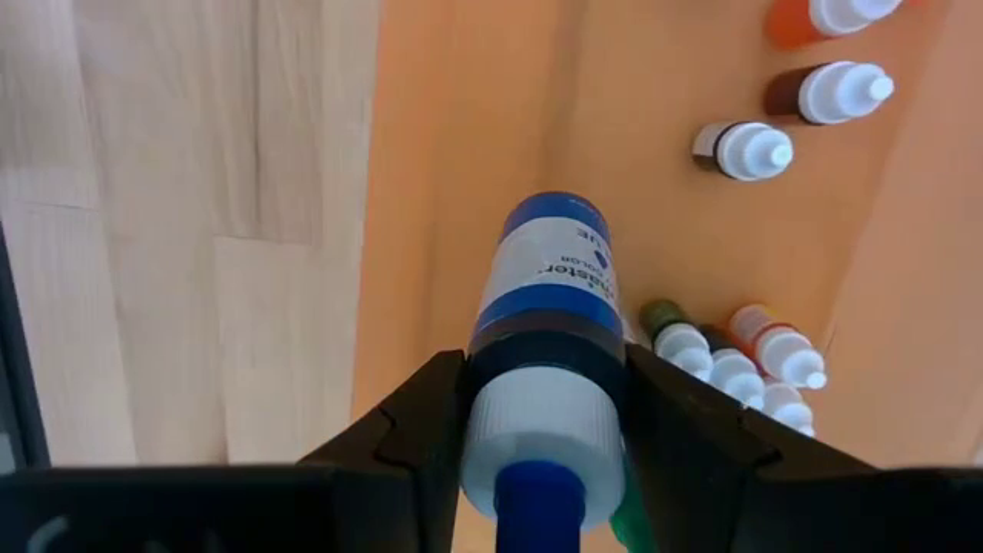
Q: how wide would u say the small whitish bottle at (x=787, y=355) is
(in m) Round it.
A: 0.02 m
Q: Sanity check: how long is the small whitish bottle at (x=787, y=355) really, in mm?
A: 42 mm
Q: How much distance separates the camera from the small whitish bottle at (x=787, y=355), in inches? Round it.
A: 6 in
